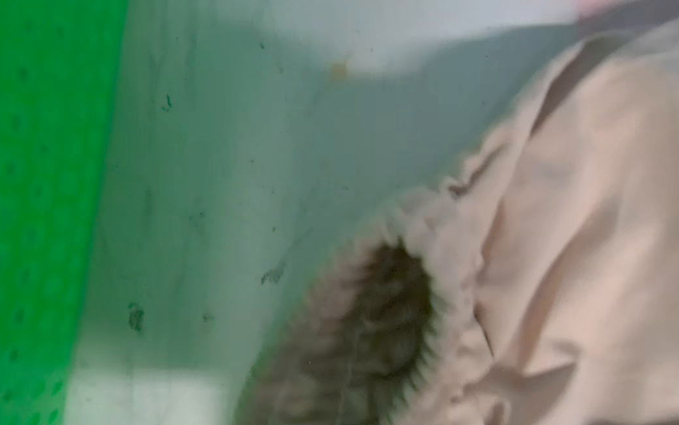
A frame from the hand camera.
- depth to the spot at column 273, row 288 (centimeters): 13.3
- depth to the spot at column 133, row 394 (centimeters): 13.2
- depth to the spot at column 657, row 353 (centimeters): 10.5
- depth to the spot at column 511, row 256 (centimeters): 11.0
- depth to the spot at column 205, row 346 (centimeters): 13.3
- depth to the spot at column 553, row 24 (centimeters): 13.6
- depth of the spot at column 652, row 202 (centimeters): 11.0
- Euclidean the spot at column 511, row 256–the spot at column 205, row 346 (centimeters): 9.2
